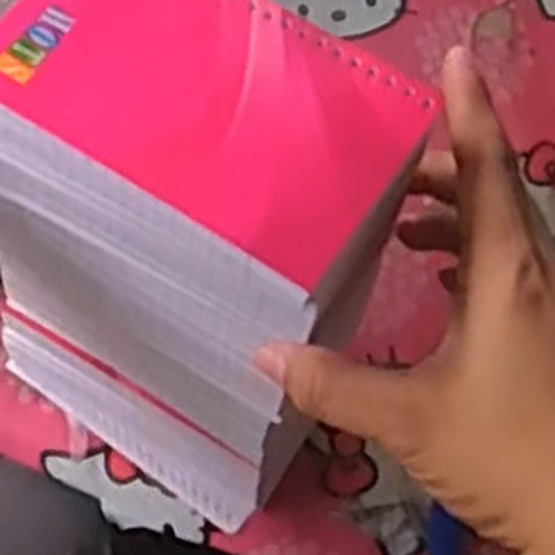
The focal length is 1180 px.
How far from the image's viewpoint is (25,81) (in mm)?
359

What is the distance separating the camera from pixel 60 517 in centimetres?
56.2

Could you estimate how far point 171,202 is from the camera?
0.344 metres

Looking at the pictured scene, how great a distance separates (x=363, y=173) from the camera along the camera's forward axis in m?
0.349

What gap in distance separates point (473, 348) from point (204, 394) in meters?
0.139

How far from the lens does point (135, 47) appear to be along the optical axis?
1.206 feet

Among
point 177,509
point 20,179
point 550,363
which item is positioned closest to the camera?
point 550,363

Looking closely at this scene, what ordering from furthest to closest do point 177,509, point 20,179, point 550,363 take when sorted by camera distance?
1. point 177,509
2. point 20,179
3. point 550,363

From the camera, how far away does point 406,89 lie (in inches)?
14.50

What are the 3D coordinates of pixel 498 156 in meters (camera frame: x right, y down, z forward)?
(0.068, -0.038, 0.371)

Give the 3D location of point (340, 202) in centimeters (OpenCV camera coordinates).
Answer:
(1.8, -2.2, 34.4)

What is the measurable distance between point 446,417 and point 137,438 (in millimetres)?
228

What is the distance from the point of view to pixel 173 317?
0.421 meters

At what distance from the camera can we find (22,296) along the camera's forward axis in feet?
1.615

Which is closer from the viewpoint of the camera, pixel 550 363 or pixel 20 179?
pixel 550 363

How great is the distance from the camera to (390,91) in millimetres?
366

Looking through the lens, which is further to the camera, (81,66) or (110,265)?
(110,265)

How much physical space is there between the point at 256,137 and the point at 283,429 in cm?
22.8

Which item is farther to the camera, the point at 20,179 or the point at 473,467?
the point at 20,179

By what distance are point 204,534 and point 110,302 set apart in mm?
141

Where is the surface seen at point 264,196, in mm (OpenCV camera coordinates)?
(-4, -23, 343)

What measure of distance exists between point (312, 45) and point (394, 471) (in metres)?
0.243

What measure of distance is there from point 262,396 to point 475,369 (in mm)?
101
